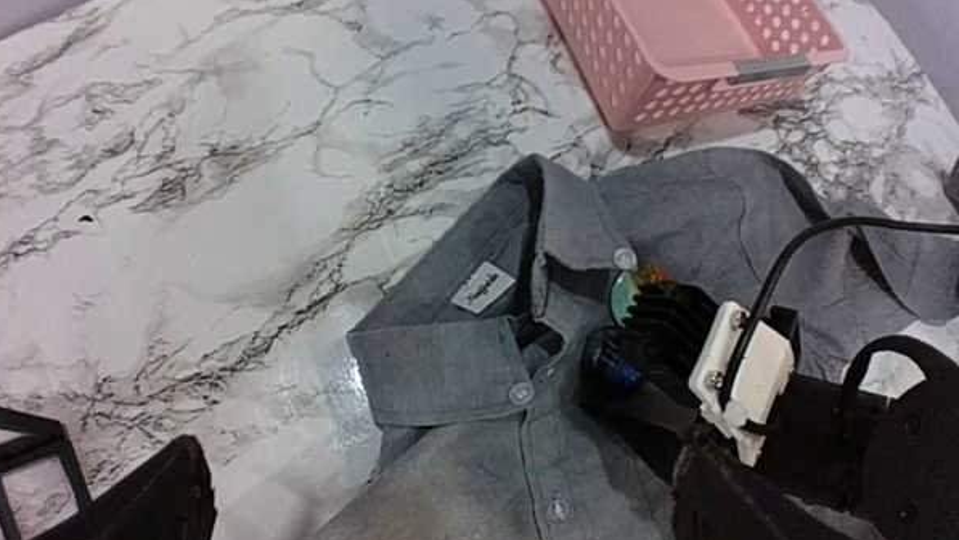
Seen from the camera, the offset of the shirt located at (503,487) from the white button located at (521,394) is 0.6 cm left, 5.2 cm down and 0.2 cm forward.
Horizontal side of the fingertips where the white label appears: right
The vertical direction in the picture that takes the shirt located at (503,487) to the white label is up.
